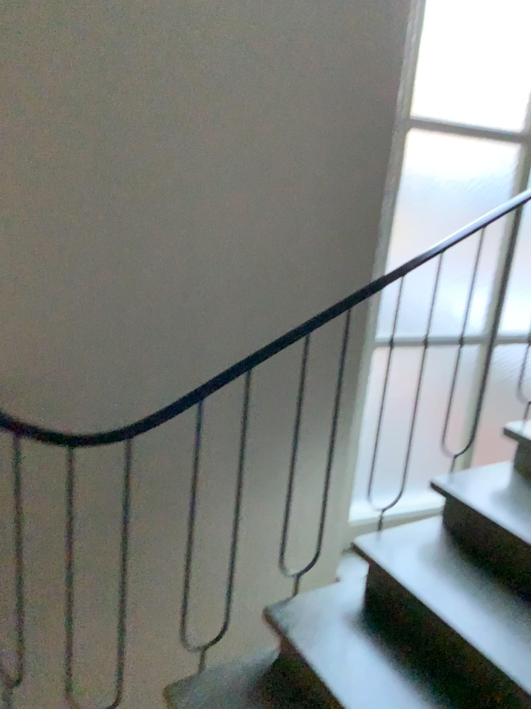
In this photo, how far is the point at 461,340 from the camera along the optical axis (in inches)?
76.6

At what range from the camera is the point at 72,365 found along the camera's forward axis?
1736mm

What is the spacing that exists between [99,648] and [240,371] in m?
1.04

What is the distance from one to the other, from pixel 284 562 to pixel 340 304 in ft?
3.58

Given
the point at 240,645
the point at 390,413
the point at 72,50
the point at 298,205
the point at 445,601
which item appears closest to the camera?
the point at 72,50

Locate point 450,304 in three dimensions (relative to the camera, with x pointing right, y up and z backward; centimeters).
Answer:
(60, 14, -191)

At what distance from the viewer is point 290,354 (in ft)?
6.53

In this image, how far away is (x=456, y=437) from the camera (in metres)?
2.76

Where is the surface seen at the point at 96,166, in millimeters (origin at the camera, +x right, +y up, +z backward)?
(-456, 491, -1613)

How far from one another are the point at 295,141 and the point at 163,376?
83cm

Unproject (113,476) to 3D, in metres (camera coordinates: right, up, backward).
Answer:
(-0.48, -0.41, -1.89)

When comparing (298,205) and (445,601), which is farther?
(298,205)

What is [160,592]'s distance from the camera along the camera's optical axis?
2104mm

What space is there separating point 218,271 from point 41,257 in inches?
20.3

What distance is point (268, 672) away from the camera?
1763 millimetres

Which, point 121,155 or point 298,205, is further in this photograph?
point 298,205

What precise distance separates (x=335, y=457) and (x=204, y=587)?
67cm

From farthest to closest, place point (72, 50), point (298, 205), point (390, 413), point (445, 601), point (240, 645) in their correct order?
point (390, 413)
point (240, 645)
point (298, 205)
point (445, 601)
point (72, 50)

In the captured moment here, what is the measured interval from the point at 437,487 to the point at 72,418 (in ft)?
3.99

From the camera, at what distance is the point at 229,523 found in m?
2.11

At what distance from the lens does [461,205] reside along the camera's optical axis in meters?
2.40

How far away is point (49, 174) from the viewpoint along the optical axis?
5.17ft

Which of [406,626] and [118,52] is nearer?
[118,52]
